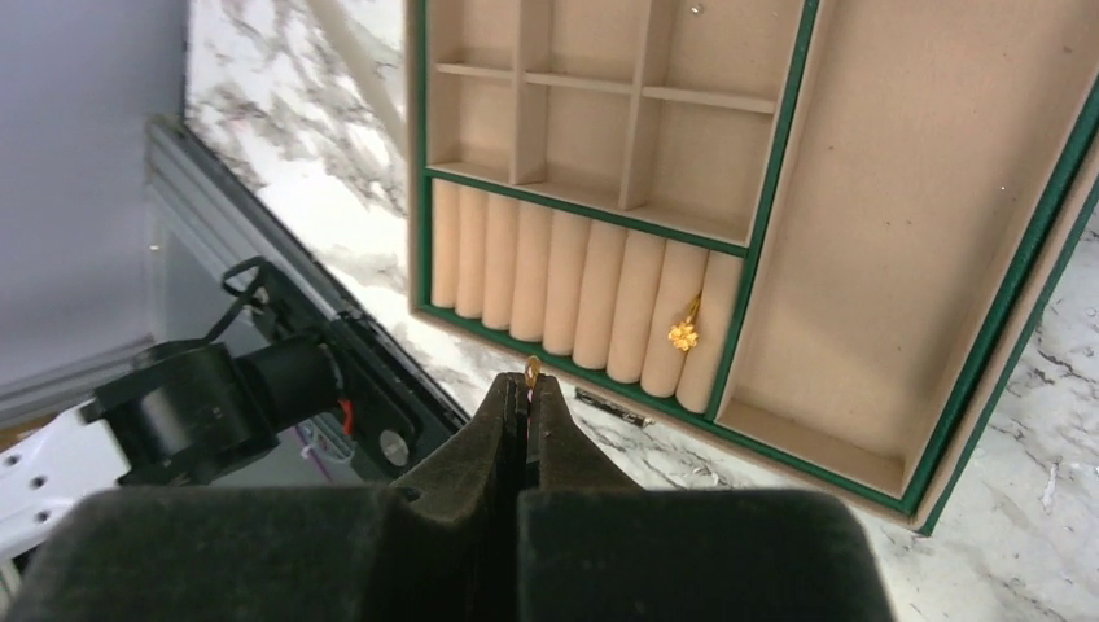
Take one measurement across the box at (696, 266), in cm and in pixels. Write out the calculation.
Physical size ≈ 23.4 cm
Edge pixels: (411, 266), (1063, 266)
Size in pixels = 1063 − 411 = 652 px
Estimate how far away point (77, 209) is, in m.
0.51
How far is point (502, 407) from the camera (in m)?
0.11
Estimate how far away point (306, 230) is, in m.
0.42
